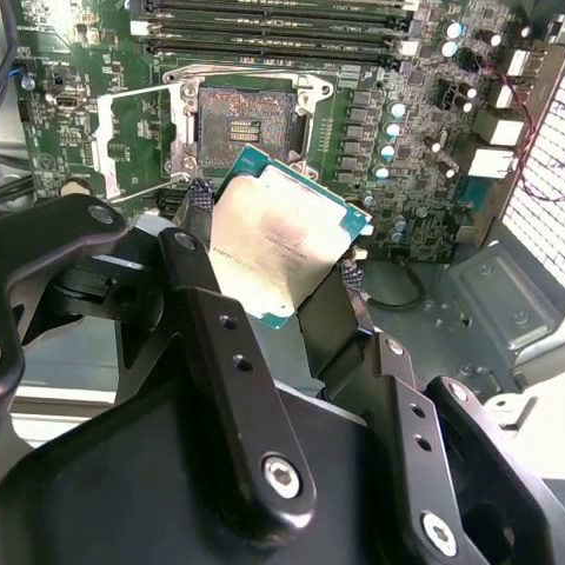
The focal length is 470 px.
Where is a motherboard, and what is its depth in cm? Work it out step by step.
Pixel: (372, 94)
Edge pixels: (25, 131), (522, 131)
Size in pixels = 522 − 25 = 497 px
Actual size ≈ 30.2 cm
Distance from the camera = focal length × actual size / size in pixels = 470 × 30.2 / 497 = 28.6 cm
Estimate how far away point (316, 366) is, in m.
0.135
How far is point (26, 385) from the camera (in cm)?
22.3
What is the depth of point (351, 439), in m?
0.084
